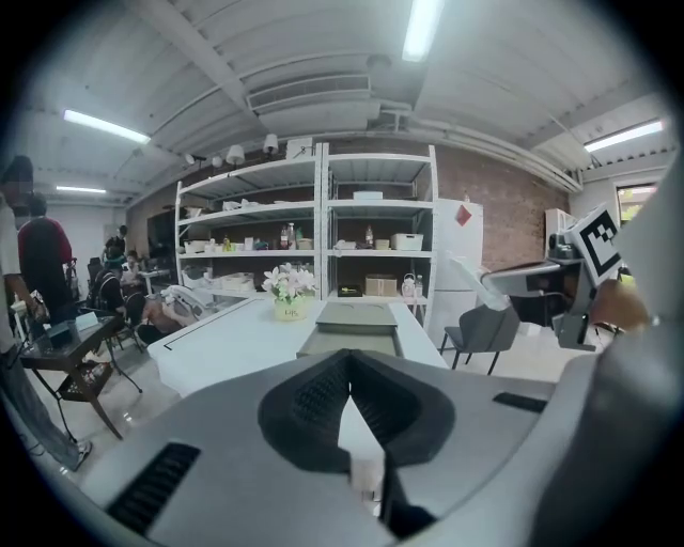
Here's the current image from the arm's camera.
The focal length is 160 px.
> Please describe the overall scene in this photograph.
The photograph shows an indoor workspace viewed through a wide-angle lens, with dark gripper fingers in the foreground. A white table holding flowers stands before tall white shelves that carry bottles, boxes and other items along a brick wall. Several people are gathered on the left, and a grey chair is on the right beneath bright ceiling lights.
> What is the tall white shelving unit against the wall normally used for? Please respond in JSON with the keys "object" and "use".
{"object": "shelving unit", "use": "storing and organising items"}
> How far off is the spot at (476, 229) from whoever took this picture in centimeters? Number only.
125
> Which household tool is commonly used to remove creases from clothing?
A clothes iron.
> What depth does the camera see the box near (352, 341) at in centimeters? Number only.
43
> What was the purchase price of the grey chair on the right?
The photo cannot show its price.
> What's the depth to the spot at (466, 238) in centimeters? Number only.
128
